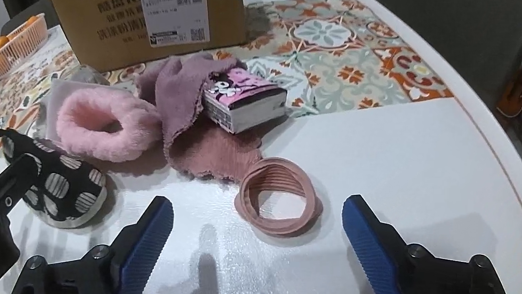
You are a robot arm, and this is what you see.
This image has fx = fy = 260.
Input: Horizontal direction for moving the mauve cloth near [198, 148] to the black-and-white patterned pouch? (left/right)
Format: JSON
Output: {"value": "left"}
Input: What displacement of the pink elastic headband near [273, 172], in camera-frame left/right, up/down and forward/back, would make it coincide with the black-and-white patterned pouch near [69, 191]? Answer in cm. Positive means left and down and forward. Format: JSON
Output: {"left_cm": 13.5, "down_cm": 1.5, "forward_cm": -2.2}
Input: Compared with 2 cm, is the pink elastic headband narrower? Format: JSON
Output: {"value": false}
